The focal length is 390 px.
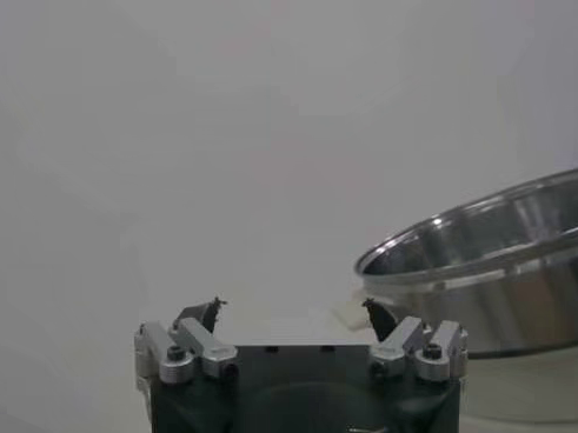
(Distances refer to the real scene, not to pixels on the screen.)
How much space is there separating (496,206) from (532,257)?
0.264m

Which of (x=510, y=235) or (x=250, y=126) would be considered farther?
(x=250, y=126)

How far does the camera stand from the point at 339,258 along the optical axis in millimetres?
745

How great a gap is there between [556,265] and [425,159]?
57.2cm

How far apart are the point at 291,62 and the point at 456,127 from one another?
1.208 ft

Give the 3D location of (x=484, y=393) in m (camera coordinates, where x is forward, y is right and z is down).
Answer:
(0.294, 0.146, 0.133)

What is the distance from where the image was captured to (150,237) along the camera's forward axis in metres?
0.660

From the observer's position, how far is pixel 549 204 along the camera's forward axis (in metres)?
0.473

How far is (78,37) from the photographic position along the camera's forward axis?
2.097 ft

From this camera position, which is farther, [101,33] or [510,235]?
[101,33]

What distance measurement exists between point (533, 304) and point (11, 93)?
0.756 metres

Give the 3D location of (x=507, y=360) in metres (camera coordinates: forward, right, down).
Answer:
(0.277, 0.154, 0.102)

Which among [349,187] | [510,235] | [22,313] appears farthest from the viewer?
[349,187]

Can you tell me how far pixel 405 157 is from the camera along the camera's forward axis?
79.2 centimetres

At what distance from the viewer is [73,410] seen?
0.624 metres

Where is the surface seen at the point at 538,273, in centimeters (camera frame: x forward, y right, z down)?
(26.0, 16.4, 3.8)

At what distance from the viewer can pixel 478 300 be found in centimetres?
27.7

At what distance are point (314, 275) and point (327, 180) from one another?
18.2cm

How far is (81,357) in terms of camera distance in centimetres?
62.9

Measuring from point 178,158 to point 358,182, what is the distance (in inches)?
13.49

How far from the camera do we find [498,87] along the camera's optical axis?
0.852m

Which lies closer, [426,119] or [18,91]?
[18,91]

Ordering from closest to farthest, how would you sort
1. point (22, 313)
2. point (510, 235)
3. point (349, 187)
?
point (510, 235) → point (22, 313) → point (349, 187)
